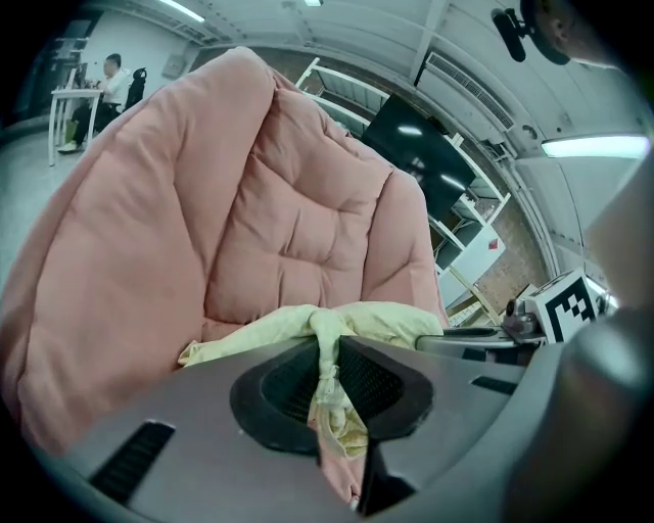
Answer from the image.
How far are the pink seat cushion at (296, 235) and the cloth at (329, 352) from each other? 24.8 cm
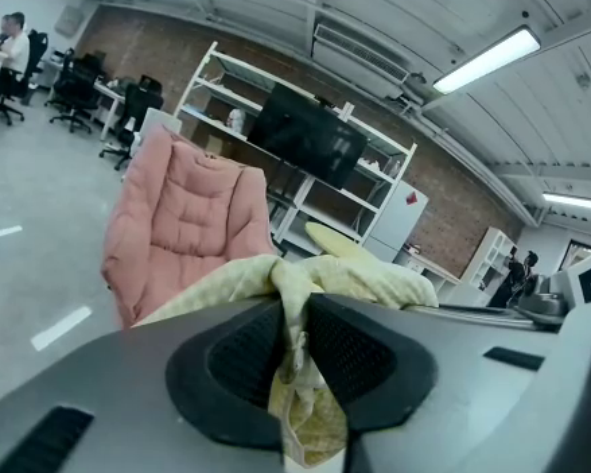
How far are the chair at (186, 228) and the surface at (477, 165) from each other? 384.2 cm
